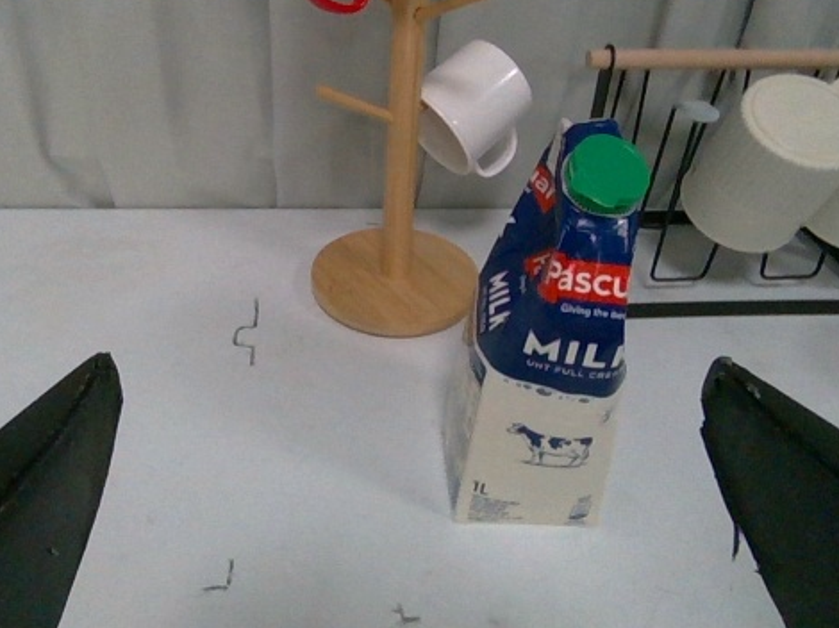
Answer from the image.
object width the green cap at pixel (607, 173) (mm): 32
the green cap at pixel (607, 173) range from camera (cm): 27.7
